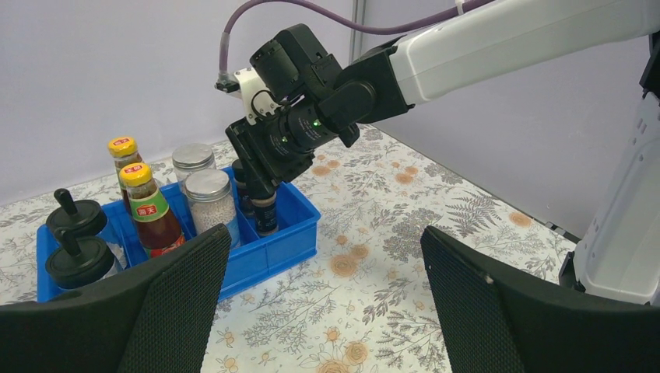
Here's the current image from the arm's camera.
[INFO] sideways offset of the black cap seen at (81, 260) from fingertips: Left: 285 millimeters
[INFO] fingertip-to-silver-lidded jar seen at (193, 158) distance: 391 millimeters
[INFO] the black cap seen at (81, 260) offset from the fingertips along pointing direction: 99 millimeters
